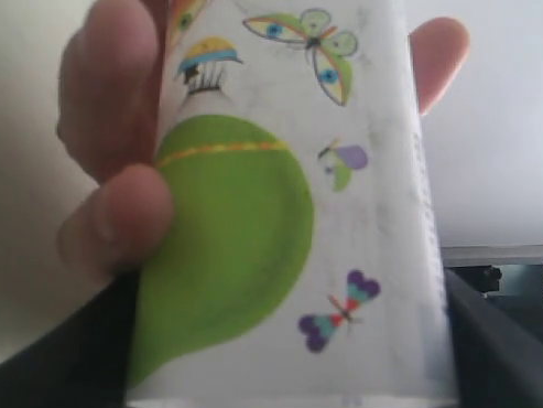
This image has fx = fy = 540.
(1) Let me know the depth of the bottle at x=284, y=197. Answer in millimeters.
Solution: 88 millimeters
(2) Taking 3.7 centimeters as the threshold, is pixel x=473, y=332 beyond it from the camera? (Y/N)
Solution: Y
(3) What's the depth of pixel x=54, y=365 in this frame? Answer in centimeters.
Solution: 8.0 centimeters
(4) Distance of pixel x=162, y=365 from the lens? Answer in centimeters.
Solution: 8.5 centimeters
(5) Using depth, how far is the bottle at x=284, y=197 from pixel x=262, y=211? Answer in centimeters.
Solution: 0.4 centimeters
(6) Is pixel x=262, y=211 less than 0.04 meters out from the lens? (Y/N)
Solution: N
